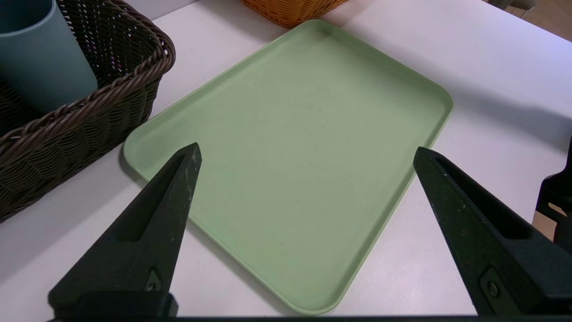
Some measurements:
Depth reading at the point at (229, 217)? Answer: 28.5 cm
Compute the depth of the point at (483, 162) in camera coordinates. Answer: 37.5 cm
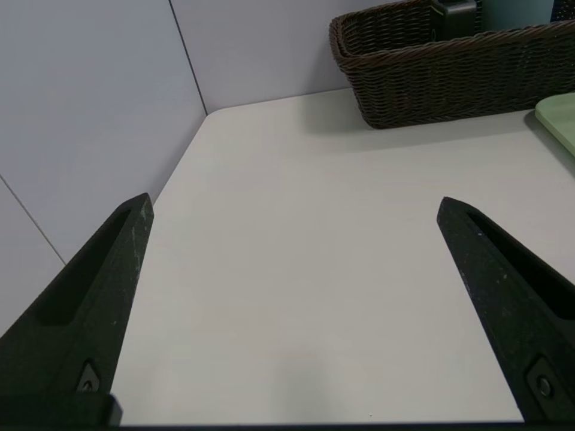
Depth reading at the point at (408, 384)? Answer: 22.8 cm
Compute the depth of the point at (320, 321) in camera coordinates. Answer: 27.5 cm
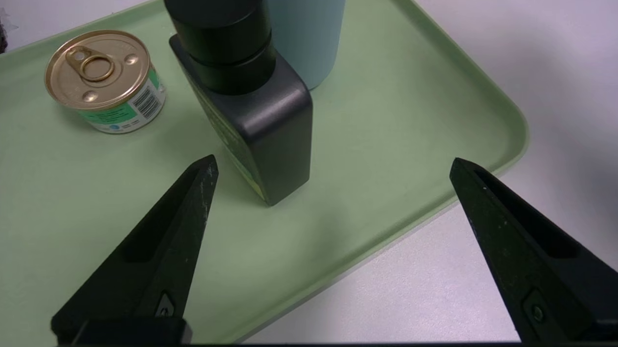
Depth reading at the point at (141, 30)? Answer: 26.8 cm
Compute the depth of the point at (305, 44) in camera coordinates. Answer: 19.2 cm
